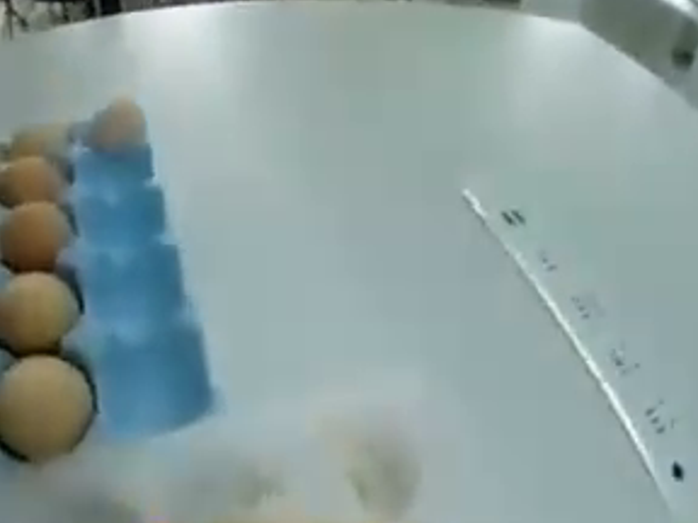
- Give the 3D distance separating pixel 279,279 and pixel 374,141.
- 168 millimeters
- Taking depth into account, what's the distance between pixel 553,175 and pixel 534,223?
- 83 millimeters
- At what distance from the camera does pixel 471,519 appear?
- 196 millimeters
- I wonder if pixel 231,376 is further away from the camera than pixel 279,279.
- no
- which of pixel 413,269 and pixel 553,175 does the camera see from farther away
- pixel 553,175
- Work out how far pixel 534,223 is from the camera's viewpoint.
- 353 millimeters
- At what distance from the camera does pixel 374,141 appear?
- 393 millimeters
